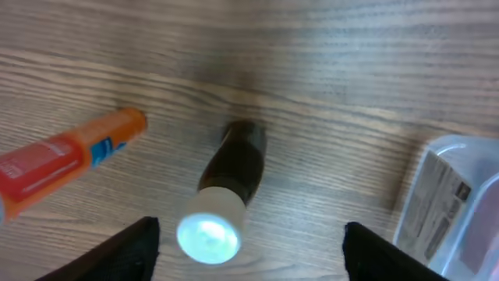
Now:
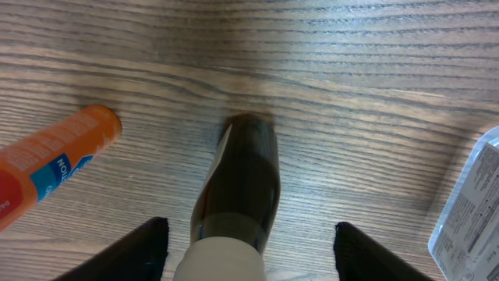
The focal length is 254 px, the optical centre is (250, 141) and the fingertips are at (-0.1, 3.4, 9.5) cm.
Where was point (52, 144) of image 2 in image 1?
[102, 129]
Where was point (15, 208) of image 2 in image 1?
[77, 168]
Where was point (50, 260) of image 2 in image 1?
[72, 239]
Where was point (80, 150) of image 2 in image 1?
[119, 137]
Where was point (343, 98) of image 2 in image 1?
[319, 111]
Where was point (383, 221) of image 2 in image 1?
[356, 217]
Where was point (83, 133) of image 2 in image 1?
[121, 125]
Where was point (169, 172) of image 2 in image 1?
[180, 165]
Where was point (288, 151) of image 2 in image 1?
[277, 152]
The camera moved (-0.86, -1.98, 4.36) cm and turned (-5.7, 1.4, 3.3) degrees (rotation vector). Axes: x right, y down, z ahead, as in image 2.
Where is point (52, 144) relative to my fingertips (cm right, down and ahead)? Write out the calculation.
In image 1: (102, 129)
Lens distortion: small
Corrected for the turn = (102, 129) rotated by (5.7, -1.4, -3.3) degrees = (91, 112)
Parallax in x = 91 - 52 = 39 px
Pixels from centre = 91 - 250 = -159 px
Depth = (focal length * move right - pixels from centre * move ahead) / parallax = (254 * (-0.86) - (-159) * 4.36) / 39 = (-218.44 - (-693.24)) / 39 = 474.8 / 39 = 12.2 cm
Right of the camera = (x - centre x) * depth / focal length = (52 - 250) * 12.2 / 254 = -9.5 cm
Down from the camera = (y - centre y) * depth / focal length = (144 - 141) * 12.2 / 254 = 0.1 cm
Offset = (right, down, depth) - fingertips = (-9.5, 0.1, 12.2) - (-0.1, 3.4, 9.5) = (-9.4, -3.3, 2.7) cm
Would closing now pinch that exact spot? no
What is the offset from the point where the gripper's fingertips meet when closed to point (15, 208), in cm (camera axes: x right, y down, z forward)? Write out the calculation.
In image 1: (77, 168)
Lens distortion: small
Corrected for the turn = (77, 168) rotated by (5.7, -1.4, -3.3) degrees = (70, 153)
Parallax in x = 70 - 15 = 55 px
Pixels from centre = 70 - 250 = -180 px
Depth = (focal length * move right - pixels from centre * move ahead) / parallax = (254 * (-0.86) - (-180) * 4.36) / 55 = (-218.44 - (-784.8)) / 55 = 566.36 / 55 = 10.3 cm
Right of the camera = (x - centre x) * depth / focal length = (15 - 250) * 10.3 / 254 = -9.5 cm
Down from the camera = (y - centre y) * depth / focal length = (208 - 141) * 10.3 / 254 = 2.7 cm
Offset = (right, down, depth) - fingertips = (-9.5, 2.7, 10.3) - (-0.1, 3.4, 9.5) = (-9.4, -0.7, 0.8) cm
Would closing now pinch that exact spot? no
